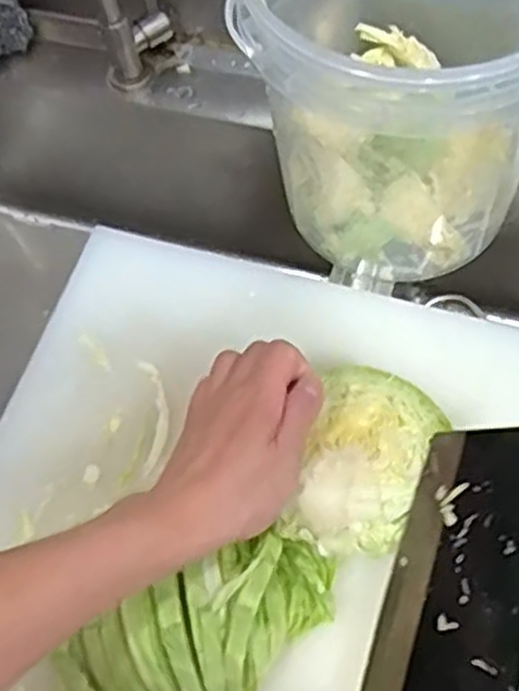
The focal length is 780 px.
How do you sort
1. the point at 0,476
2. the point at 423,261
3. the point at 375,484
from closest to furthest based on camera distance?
the point at 375,484, the point at 0,476, the point at 423,261

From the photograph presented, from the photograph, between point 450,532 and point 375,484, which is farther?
point 375,484

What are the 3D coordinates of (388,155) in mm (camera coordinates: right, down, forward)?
(103, -152, 614)

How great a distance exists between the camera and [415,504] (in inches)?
16.81

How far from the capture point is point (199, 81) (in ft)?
2.410

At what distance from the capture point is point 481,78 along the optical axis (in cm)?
42.4

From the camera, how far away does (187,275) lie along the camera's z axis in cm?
61.0

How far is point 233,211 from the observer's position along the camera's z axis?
2.981 ft

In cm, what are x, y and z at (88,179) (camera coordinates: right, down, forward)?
(-20.7, -20.3, 95.8)

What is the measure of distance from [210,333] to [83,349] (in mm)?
94

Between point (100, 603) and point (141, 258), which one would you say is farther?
point (141, 258)

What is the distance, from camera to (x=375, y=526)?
433 mm

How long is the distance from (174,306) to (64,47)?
0.337 metres

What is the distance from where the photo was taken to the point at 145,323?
593 mm

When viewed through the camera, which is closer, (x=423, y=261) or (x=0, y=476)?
(x=0, y=476)

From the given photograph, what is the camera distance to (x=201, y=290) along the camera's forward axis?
0.602 meters

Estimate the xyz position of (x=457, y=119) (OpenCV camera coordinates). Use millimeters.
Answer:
(116, -132, 446)

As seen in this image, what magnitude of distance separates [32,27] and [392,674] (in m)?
0.662

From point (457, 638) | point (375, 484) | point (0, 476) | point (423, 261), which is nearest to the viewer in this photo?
point (457, 638)

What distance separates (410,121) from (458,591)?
261 millimetres

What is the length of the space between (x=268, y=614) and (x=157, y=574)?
93 millimetres

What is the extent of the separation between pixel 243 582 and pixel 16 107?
0.651 meters

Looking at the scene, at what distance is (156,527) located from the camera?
1.289 feet
